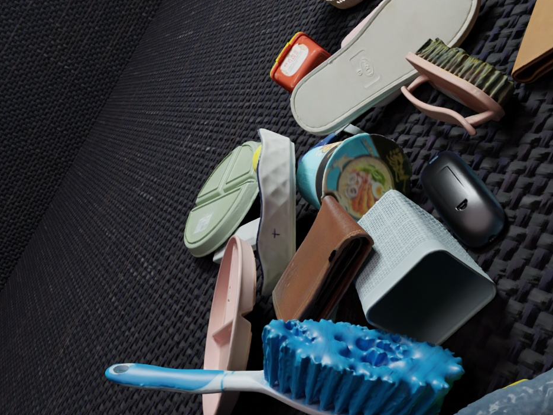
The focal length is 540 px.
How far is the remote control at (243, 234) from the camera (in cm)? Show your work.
Opposite edges: (213, 261), (260, 218)
Real span parallel to the image plane ≈ 9.9 cm
Apparent span = √((260 − 213)² + (261 − 218)²) = 64 px
Distance = focal length × real span ÷ apparent span = 540 × 9.9 ÷ 64 = 83.5 cm
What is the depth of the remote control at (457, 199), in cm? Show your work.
Opposite edges: (430, 160), (494, 240)
Real span parallel to the image plane ≈ 10.1 cm
Apparent span = √((494 − 430)² + (240 − 160)²) = 102 px
Distance = focal length × real span ÷ apparent span = 540 × 10.1 ÷ 102 = 53.5 cm
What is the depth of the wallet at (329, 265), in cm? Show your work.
Opposite edges: (340, 205), (278, 319)
Real span parallel to the image plane ≈ 12.5 cm
Apparent span = √((340 − 278)² + (319 − 205)²) = 130 px
Distance = focal length × real span ÷ apparent span = 540 × 12.5 ÷ 130 = 51.9 cm
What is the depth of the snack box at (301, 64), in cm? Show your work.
Opposite edges: (315, 41), (276, 83)
Real span parallel to the image plane ≈ 9.2 cm
Apparent span = √((315 − 276)² + (83 − 41)²) = 57 px
Distance = focal length × real span ÷ apparent span = 540 × 9.2 ÷ 57 = 87.2 cm
